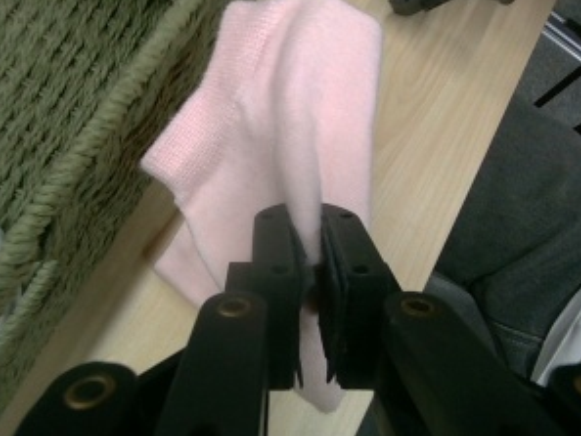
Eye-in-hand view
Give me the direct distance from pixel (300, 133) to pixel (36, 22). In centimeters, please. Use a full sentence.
As the crow flies, pixel (300, 133) to pixel (36, 22) is 19.2 centimeters.
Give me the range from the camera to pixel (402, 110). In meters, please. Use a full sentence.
Along the camera's viewing axis, pixel (402, 110) is 0.285 meters out.
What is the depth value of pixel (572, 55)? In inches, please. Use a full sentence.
The z-distance from the camera to pixel (572, 55) is 46.8 inches.
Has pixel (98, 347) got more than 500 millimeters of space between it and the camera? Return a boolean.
False
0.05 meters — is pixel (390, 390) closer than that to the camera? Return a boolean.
False
